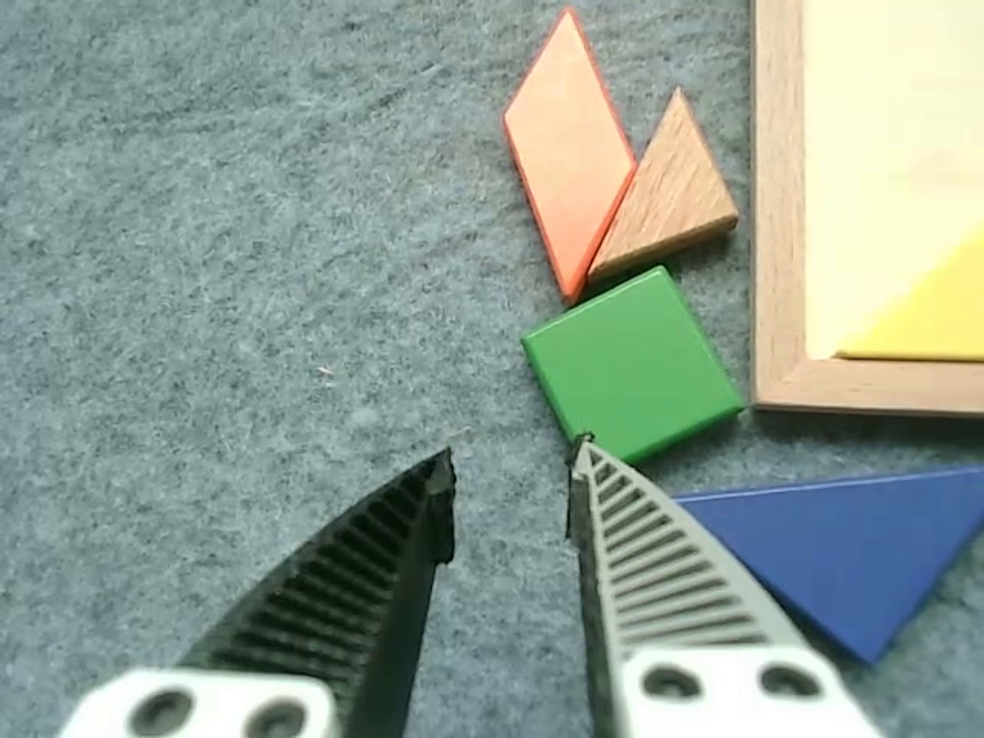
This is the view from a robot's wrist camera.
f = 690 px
Question: If the image were flipped vertically, which would be further left, the green square or the big blue triangle near column 852, row 552? Return JSON.
Answer: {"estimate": "the green square"}

Question: If the arm swaps the places of the green square and the big blue triangle near column 852, row 552, which way does the green square travel in the image, left or right? Return JSON.
Answer: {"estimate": "right"}

Question: Taking error as where the robot ended minus where it should be, in image x increasing rightward: if it should be at the orange parallelogram but ended at the yellow triangle near column 934, row 323, is the error negative or positive? Return JSON.
Answer: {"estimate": "positive"}

Question: With x increasing rightward in the image, would sorting the list [the orange parallelogram, the yellow triangle near column 934, row 323] by ascending x leave it unchanged? Return JSON.
Answer: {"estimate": "yes"}

